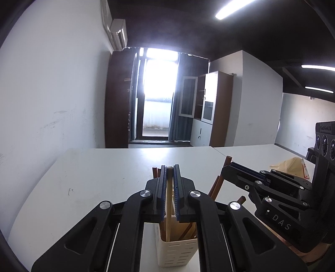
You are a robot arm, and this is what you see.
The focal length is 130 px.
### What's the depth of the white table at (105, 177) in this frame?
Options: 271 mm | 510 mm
510 mm

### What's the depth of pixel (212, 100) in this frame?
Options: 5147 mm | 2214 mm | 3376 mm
2214 mm

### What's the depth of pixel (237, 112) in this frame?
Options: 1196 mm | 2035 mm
2035 mm

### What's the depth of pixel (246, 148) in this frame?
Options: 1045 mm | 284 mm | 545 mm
1045 mm

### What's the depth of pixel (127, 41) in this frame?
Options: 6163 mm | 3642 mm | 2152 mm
2152 mm

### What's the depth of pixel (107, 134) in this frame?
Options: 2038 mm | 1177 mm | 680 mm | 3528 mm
2038 mm

